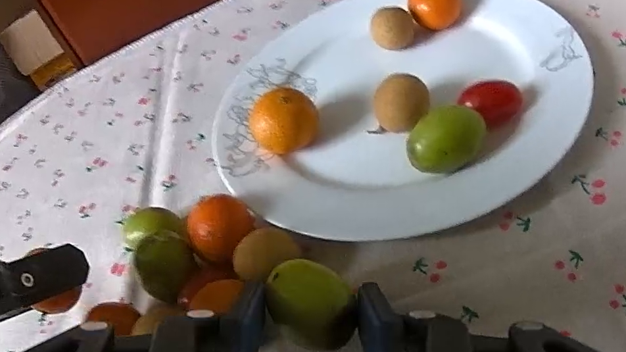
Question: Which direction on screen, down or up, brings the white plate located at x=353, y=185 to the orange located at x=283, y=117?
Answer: up

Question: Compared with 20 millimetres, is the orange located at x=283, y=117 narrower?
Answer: no

